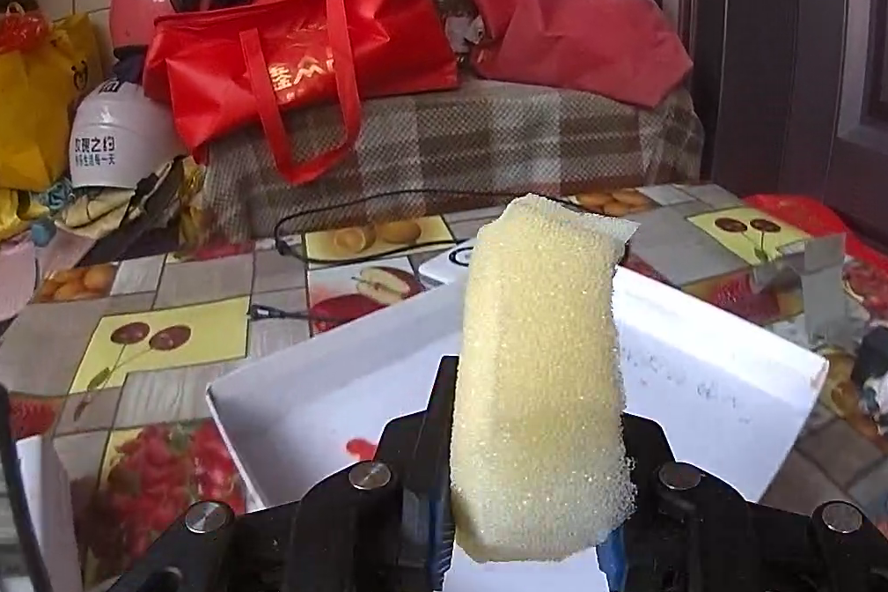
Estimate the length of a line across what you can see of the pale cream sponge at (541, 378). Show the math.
Physical size: about 2.6 cm
Endpoints: (456, 378), (620, 378)
Apparent size = 620 - 456 = 164 px
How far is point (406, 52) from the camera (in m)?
0.651
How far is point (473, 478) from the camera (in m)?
0.074
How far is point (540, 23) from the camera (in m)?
0.687
